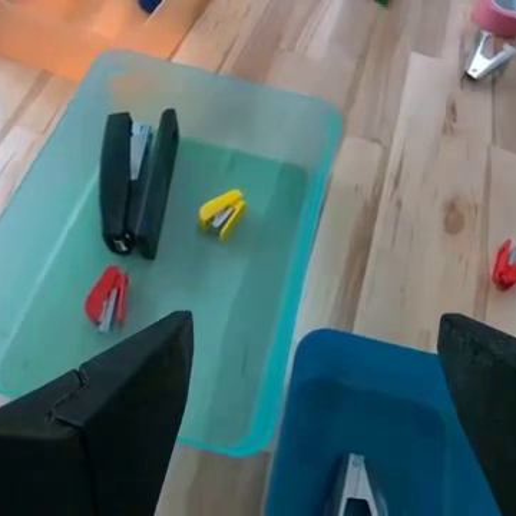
[request] Suppose the image is cut in two down the middle and only the right piece is saved. Is the part of the teal bin at (10,336) in the saved piece?
[reply] No
[request] Looking at this photo directly, which side of the picture is the teal bin at (10,336) on, right or left?
[reply] Left
